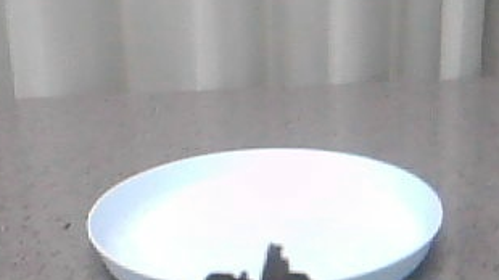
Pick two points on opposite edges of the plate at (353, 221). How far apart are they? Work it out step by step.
Real size ≈ 17.6 cm
Edge pixels: (87, 230), (438, 226)
Size in the image = sqrt((438 - 87)^2 + (230 - 226)^2) = 351 px
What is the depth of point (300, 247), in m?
0.42
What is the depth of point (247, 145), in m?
0.59
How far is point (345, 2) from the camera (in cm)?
74.0
